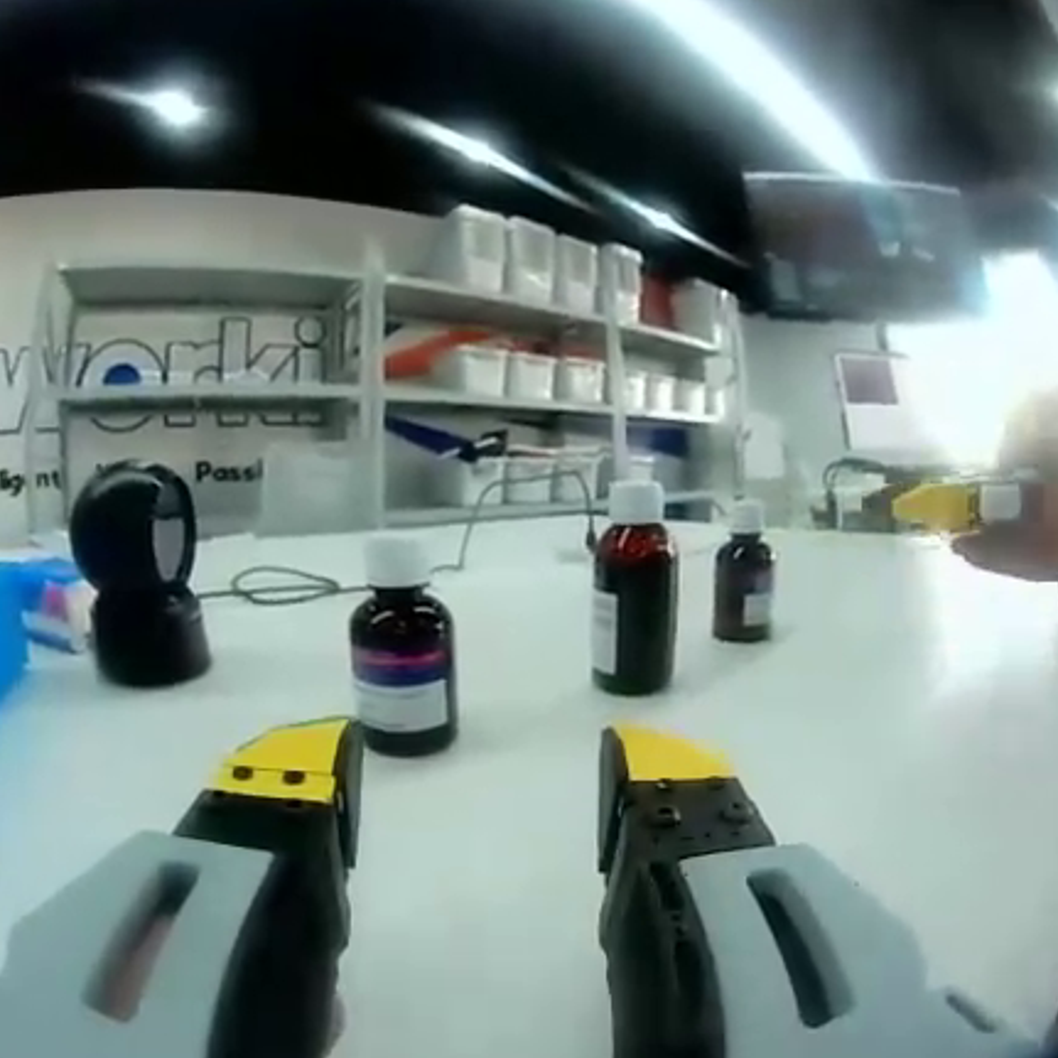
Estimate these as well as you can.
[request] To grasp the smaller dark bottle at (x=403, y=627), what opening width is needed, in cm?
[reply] approx. 4.2 cm
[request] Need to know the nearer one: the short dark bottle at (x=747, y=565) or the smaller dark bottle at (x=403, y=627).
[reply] the smaller dark bottle
